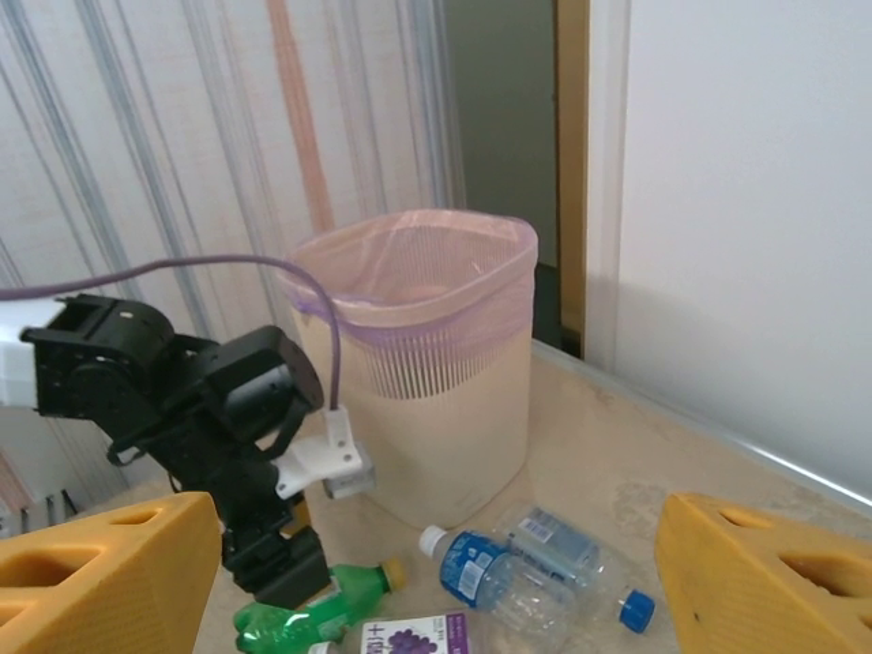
Q1. If the image were rotated by 180 degrees, would the bottle at (480, 572) lie to the left or right of the blue cap at (636, 612)?
A1. Right

Q2. Split the photo with one vertical cut so the blue cap at (636, 612) and the bottle at (480, 572) land in different parts: is the bottle at (480, 572) in the left or right part?
A2. Left

